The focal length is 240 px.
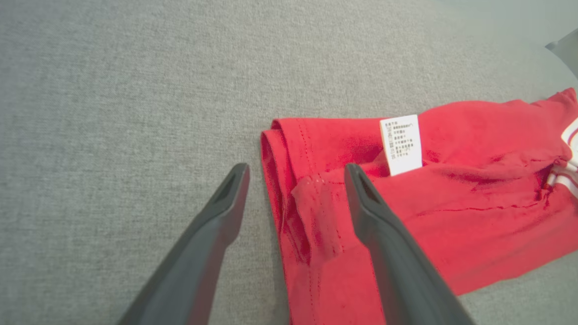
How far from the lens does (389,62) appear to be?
0.213 metres

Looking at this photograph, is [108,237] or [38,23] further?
[38,23]

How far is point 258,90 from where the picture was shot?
15.9cm

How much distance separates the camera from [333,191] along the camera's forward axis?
14.1 cm

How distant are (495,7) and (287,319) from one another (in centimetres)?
102.8

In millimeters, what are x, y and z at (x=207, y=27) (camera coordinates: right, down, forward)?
(-56, -94, 165)

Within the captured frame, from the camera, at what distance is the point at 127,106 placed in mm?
129

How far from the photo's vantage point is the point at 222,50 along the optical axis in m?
0.161

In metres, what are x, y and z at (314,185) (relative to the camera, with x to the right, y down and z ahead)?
(0.015, 0.013, 0.138)

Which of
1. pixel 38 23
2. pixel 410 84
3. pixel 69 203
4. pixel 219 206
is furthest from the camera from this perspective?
pixel 410 84

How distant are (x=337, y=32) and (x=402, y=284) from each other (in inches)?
8.04

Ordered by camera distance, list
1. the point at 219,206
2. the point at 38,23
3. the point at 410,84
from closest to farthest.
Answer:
the point at 219,206 < the point at 38,23 < the point at 410,84

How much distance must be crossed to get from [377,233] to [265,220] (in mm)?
70

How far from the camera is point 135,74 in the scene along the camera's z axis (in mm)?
137

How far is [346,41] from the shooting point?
0.206 m

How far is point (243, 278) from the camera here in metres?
0.121

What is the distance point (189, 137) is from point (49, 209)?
70mm

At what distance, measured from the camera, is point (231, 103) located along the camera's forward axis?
0.149m

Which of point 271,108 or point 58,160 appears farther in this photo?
point 271,108

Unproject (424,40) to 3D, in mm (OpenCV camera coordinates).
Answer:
(143, -129, 250)

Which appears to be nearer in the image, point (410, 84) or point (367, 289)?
point (367, 289)

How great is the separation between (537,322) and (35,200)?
33.4 cm

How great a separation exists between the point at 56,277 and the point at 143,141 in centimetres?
7.0
